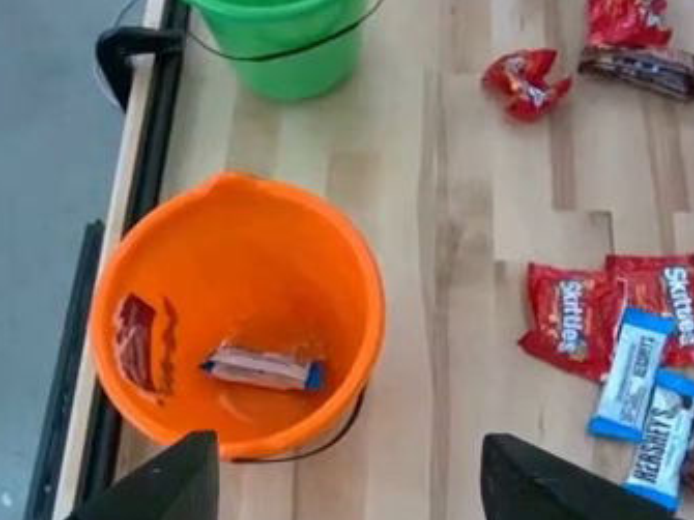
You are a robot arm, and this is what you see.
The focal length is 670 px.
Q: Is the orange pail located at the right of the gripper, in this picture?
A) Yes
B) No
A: B
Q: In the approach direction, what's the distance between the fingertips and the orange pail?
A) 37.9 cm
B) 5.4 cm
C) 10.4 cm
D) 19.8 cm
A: A
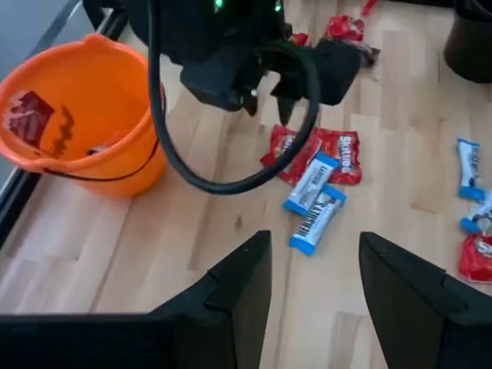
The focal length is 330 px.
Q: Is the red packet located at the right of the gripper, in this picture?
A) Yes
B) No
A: B
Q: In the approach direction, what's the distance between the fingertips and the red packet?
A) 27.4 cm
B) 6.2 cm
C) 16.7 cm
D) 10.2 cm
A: A
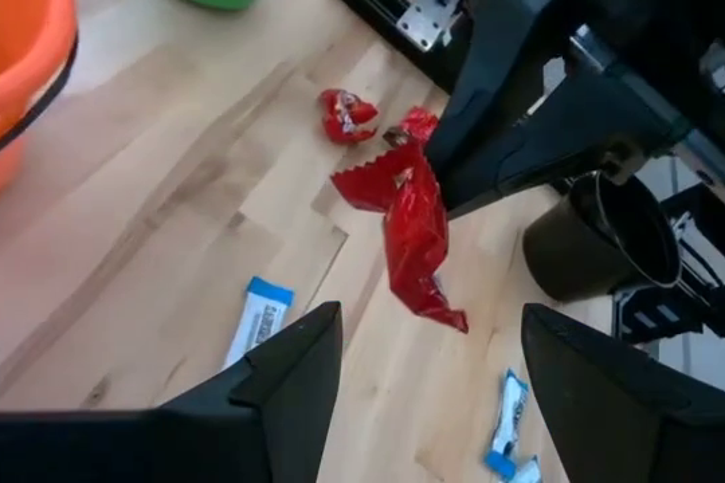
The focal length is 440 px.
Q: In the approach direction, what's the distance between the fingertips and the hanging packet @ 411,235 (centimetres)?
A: 2.0 cm.
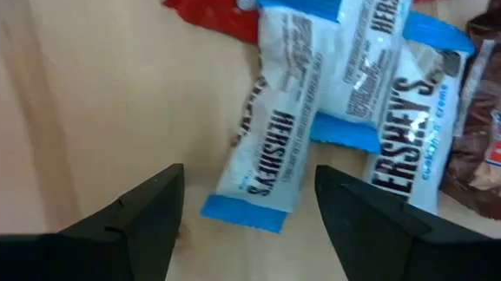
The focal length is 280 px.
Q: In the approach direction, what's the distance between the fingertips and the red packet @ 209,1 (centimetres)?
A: 1.5 cm.
